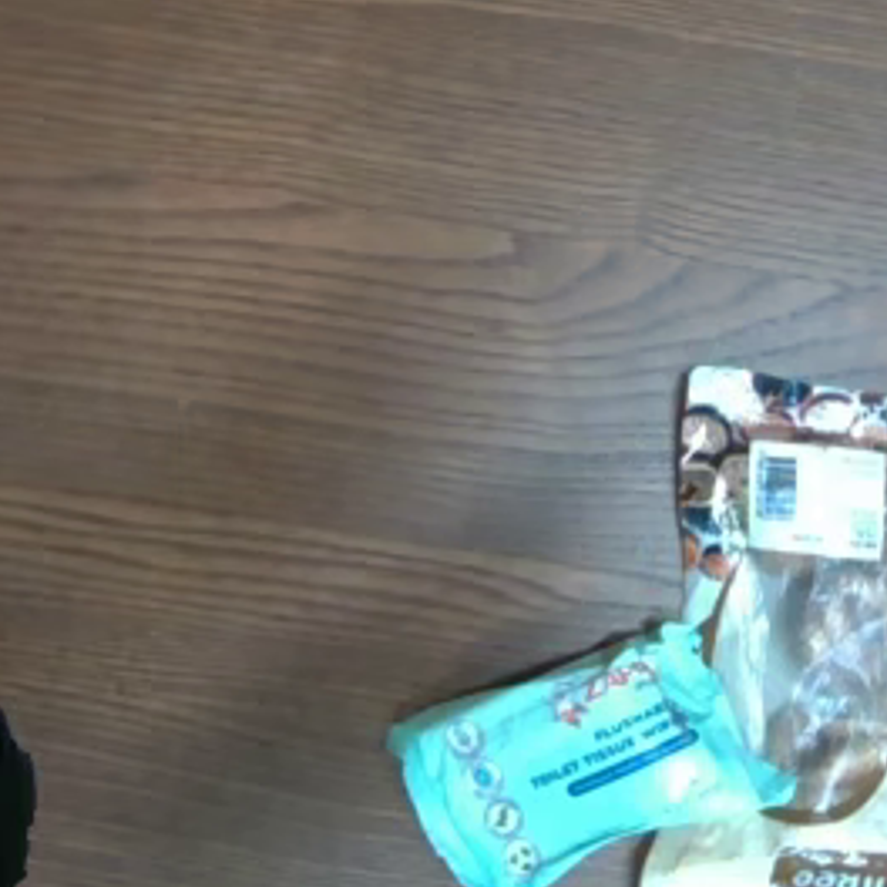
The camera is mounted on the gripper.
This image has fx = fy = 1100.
Does a 9 centimeters opening suffice to grasp the white barcode label at column 818, row 485 across its width? Return a boolean.
Answer:
True
What's the depth to the white barcode label at column 818, row 485? Measure in centimetres.
Answer:
Roughly 40.0 centimeters.
